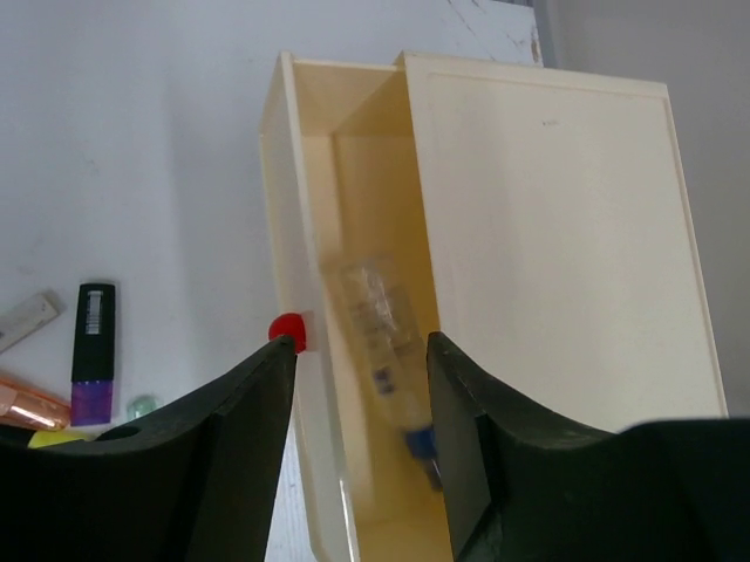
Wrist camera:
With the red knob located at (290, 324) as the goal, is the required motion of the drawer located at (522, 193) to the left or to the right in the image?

Left

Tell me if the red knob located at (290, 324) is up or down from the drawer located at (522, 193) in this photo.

Down

